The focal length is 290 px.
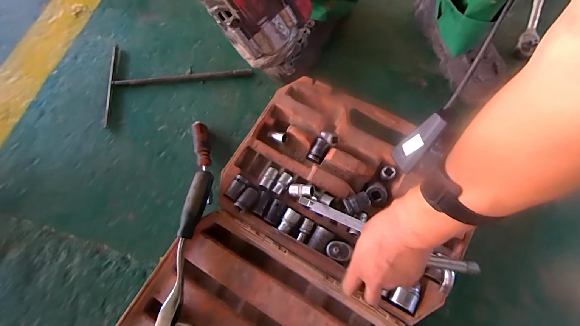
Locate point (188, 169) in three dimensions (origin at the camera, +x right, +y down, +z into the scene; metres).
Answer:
(-0.193, 0.013, 0.552)

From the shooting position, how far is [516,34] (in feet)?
1.98

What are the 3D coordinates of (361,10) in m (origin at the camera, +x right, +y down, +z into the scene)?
(0.158, -0.336, 0.642)

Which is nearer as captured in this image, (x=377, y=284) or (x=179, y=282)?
(x=377, y=284)

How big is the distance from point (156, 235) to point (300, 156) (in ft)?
0.95

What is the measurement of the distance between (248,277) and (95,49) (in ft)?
1.92

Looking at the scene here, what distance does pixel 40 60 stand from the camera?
61.4cm

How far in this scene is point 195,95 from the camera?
0.59m

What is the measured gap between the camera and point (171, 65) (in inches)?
24.35

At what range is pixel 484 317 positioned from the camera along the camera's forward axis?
18.13 inches

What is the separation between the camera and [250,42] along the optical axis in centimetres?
27.5

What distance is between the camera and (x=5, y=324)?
18.58 inches

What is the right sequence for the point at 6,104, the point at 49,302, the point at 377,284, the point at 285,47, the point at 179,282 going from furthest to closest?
the point at 6,104 > the point at 49,302 > the point at 179,282 > the point at 377,284 > the point at 285,47

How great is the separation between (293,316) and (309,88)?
38.0cm

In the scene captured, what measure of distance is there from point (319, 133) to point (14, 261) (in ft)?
1.87

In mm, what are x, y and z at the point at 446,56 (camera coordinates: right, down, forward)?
(304, -206, 568)

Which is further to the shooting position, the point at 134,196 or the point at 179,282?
the point at 134,196

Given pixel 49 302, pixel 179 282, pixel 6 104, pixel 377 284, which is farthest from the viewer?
pixel 6 104

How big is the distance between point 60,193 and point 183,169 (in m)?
0.22

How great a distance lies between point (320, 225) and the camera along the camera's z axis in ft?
1.55

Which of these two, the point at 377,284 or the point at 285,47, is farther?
the point at 377,284

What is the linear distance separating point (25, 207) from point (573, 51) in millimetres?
738

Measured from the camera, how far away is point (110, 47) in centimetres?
63.2
